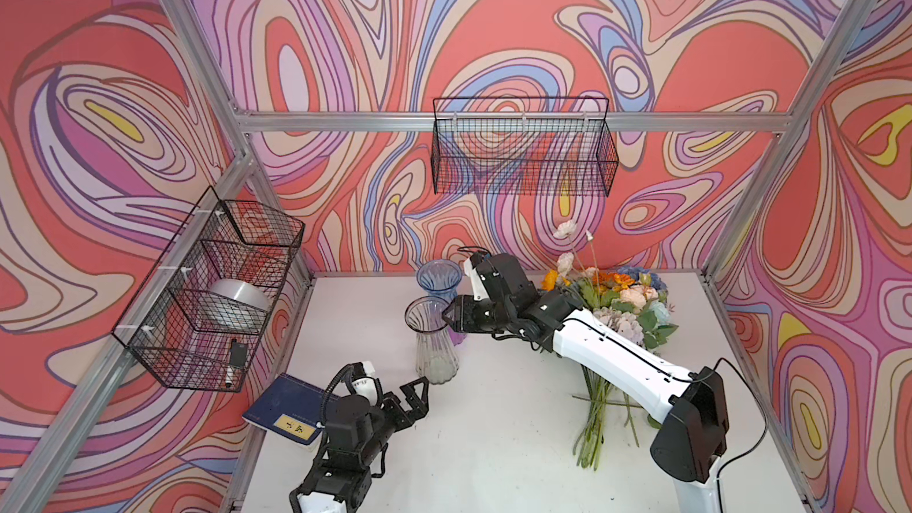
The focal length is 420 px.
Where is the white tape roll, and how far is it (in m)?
(238, 305), 0.712 m
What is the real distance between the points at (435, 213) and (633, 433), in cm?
72.8
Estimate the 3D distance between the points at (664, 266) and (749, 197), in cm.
29.2
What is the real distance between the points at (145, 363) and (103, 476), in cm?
16.4
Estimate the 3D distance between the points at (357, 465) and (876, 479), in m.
0.879
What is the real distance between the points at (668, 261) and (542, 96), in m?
0.638
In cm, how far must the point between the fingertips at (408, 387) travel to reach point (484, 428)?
20.8
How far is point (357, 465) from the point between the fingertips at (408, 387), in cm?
22.2
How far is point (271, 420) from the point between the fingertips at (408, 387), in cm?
33.3
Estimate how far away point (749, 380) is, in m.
1.071
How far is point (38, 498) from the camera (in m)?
0.496
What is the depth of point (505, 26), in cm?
82.2
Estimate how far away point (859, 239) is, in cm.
77.3
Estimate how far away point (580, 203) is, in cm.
112.0
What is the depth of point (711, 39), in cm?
83.4
